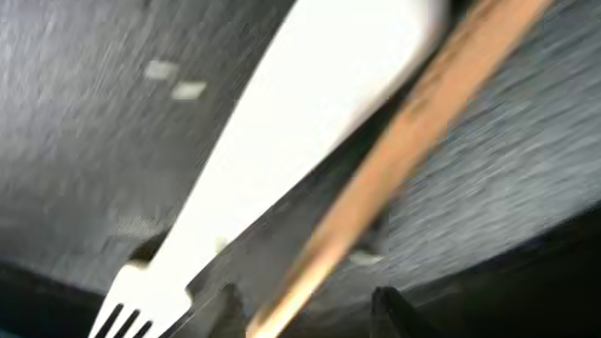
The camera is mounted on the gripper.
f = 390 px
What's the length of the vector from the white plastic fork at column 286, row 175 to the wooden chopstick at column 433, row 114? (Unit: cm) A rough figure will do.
Just about 4 centimeters.
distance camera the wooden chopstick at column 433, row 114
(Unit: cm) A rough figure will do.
I'd estimate 8 centimeters.
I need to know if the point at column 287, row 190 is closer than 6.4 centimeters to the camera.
No.
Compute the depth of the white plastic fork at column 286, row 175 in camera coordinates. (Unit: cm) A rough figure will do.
The camera is 10 centimeters from the white plastic fork at column 286, row 175.
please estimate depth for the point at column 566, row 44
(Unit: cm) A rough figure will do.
7 centimeters, roughly.
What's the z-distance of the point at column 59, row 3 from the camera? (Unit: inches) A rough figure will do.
Maybe 3 inches.
